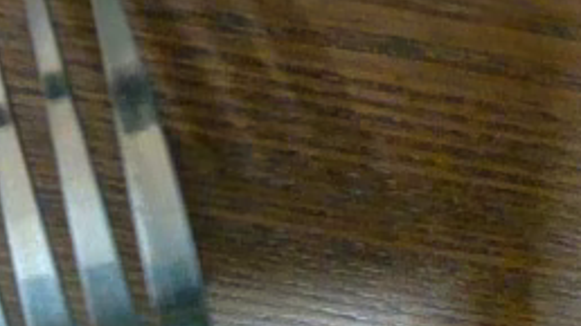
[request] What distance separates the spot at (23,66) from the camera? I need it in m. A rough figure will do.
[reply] 0.08 m.
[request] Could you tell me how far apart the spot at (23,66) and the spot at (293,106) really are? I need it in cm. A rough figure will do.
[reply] 3 cm.
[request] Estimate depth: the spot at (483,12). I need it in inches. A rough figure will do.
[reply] 3 in.
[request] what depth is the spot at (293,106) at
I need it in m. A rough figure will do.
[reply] 0.08 m.
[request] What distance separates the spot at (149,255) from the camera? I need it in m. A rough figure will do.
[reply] 0.08 m.
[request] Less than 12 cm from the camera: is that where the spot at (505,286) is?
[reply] Yes.
